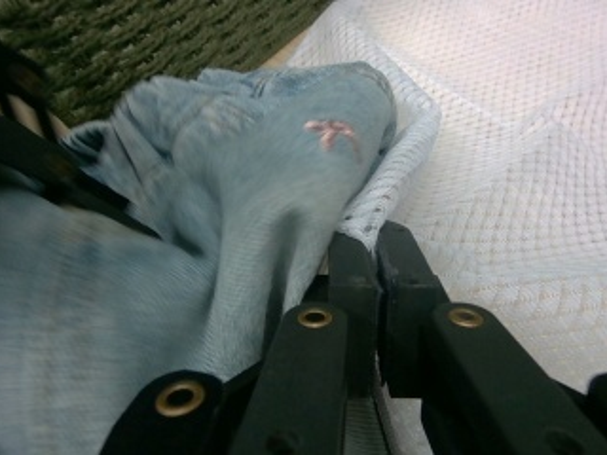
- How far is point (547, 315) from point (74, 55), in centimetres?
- roughly 27.3 centimetres
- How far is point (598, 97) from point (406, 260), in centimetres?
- roughly 25.4 centimetres
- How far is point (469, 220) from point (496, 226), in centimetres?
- roughly 1.5 centimetres
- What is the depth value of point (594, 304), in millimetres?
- roughly 197 millimetres
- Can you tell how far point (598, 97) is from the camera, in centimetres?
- roughly 25.3 centimetres
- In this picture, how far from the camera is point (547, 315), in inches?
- roughly 7.8 inches
